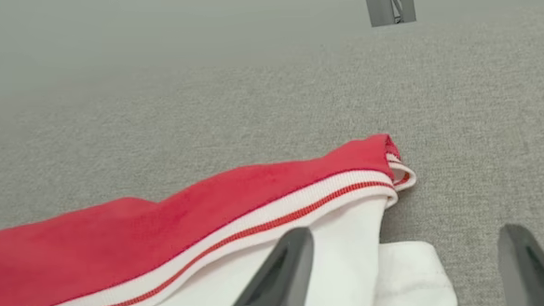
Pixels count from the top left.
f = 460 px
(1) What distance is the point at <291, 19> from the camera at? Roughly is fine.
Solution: ~71 centimetres
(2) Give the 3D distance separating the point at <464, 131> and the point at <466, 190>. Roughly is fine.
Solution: ~4 centimetres
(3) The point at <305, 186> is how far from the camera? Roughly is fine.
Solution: ~19 centimetres
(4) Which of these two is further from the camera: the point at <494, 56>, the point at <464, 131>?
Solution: the point at <494, 56>
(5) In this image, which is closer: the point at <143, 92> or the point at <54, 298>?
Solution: the point at <54, 298>
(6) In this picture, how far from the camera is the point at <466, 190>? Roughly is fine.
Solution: ~19 centimetres
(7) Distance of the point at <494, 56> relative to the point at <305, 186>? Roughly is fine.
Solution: ~17 centimetres
